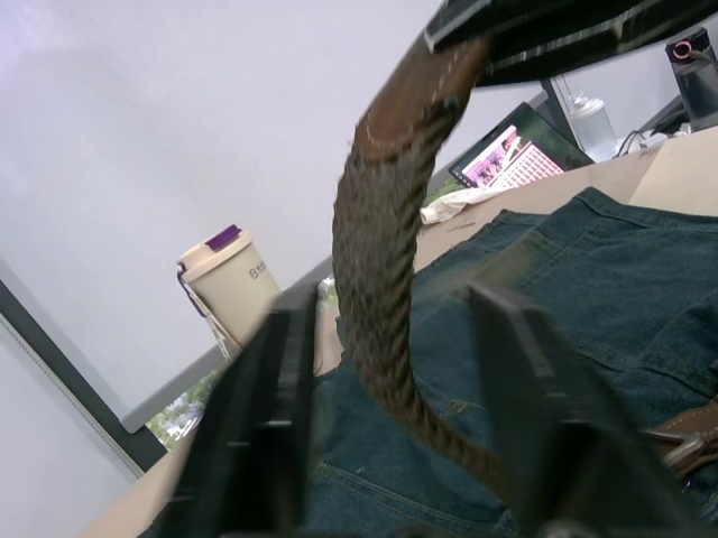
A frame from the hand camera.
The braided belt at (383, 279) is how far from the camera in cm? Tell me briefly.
Roughly 10.3 centimetres.
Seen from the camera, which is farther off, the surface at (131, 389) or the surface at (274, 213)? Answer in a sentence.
I think the surface at (274, 213).
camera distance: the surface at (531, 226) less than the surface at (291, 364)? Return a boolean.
False
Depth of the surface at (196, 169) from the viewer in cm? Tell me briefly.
About 79.3 centimetres.
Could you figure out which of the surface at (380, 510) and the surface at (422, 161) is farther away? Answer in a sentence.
The surface at (380, 510) is further away.
